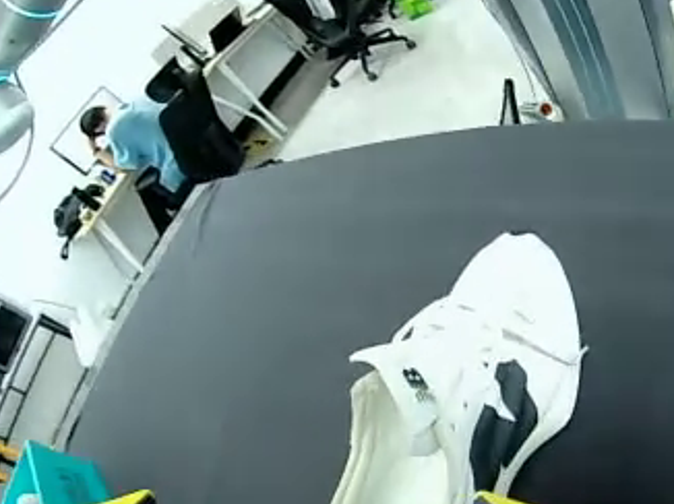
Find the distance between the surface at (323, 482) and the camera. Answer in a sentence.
The surface at (323, 482) is at a depth of 34.5 cm.
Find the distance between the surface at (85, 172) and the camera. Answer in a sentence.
The surface at (85, 172) is at a depth of 272.2 cm.
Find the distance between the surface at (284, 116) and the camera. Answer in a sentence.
The surface at (284, 116) is at a depth of 342.3 cm.
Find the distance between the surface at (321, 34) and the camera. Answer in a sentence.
The surface at (321, 34) is at a depth of 270.0 cm.
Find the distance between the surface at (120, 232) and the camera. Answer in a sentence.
The surface at (120, 232) is at a depth of 293.1 cm.
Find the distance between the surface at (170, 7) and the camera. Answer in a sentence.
The surface at (170, 7) is at a depth of 311.7 cm.
